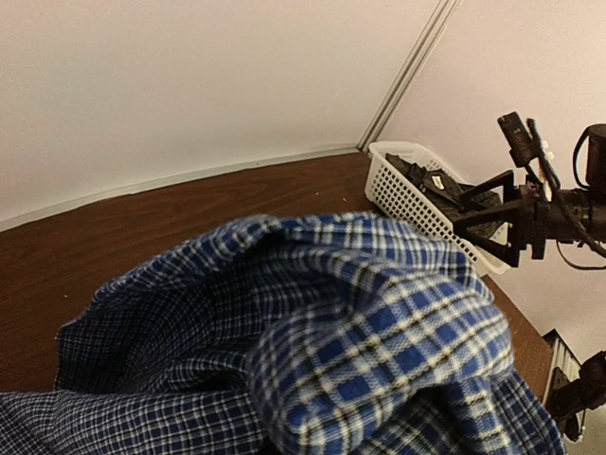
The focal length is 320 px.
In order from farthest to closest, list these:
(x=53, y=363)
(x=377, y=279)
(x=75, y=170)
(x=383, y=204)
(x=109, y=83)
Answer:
1. (x=383, y=204)
2. (x=75, y=170)
3. (x=109, y=83)
4. (x=53, y=363)
5. (x=377, y=279)

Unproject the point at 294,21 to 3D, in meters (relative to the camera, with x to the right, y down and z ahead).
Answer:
(-0.026, -0.333, 0.415)

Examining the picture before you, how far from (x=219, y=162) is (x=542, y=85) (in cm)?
68.7

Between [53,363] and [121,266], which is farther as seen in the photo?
[121,266]

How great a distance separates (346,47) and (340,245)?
0.59 metres

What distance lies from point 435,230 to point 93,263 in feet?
1.73

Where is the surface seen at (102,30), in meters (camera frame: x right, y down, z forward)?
(-0.231, -0.229, 0.250)

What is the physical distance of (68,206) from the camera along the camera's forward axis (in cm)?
35.5

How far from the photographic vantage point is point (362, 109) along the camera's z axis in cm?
72.4

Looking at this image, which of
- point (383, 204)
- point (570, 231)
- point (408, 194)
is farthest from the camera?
point (383, 204)

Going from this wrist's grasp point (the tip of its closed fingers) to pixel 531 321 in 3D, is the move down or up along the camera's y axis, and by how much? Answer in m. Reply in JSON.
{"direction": "down", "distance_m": 0.160}

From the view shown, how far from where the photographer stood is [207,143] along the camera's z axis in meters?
0.49

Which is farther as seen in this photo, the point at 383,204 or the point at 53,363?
the point at 383,204

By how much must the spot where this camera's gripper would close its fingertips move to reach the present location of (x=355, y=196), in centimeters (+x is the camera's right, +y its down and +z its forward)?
(9.0, -13.6, 54.9)

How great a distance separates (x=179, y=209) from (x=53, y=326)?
9.46 inches

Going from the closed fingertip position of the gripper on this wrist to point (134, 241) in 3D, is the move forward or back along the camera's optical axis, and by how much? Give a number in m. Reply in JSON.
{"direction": "forward", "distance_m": 0.276}

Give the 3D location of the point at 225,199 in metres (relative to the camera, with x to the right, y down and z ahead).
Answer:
(-0.134, -0.060, 0.487)

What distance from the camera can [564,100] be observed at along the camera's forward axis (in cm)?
48.0

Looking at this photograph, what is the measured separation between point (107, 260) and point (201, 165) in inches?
9.69

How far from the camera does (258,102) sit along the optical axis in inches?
19.75

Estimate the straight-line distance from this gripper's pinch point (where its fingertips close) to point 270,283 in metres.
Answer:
0.05

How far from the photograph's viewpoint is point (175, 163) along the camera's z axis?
0.47 m

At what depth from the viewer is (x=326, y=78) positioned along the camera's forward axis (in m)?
0.56

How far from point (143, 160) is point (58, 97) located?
173 millimetres

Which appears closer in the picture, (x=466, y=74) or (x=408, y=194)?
(x=408, y=194)

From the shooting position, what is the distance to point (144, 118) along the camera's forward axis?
0.38 meters

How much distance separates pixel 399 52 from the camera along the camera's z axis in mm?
634
